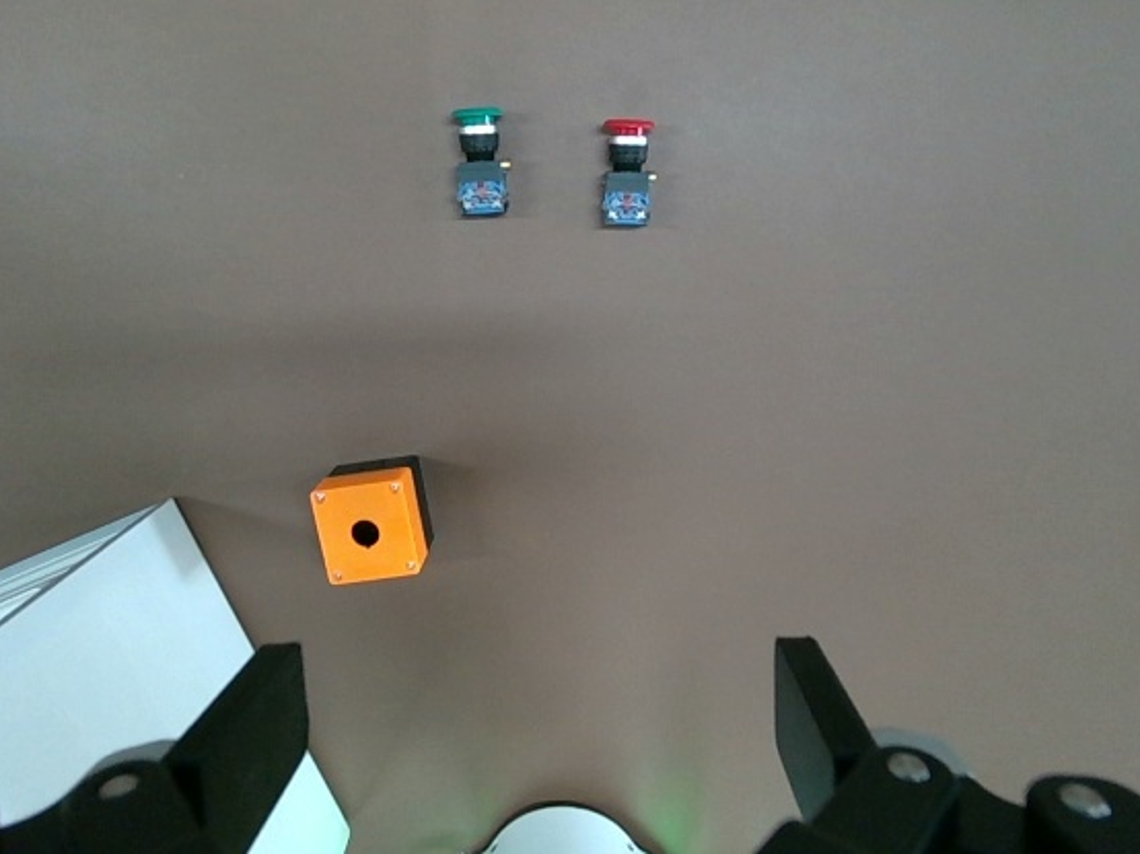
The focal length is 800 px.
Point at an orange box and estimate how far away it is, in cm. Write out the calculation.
Location: (371, 509)
Edges: (316, 529), (426, 513)
Size in the image = √((426 - 316)² + (529 - 513)²) = 111 px
Physical size ≈ 8.4 cm
Depth = focal length × physical size / size in the image = 800 × 8.4 / 111 = 60.5 cm
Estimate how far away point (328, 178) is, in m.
0.619
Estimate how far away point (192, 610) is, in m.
0.631
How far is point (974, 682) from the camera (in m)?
0.710
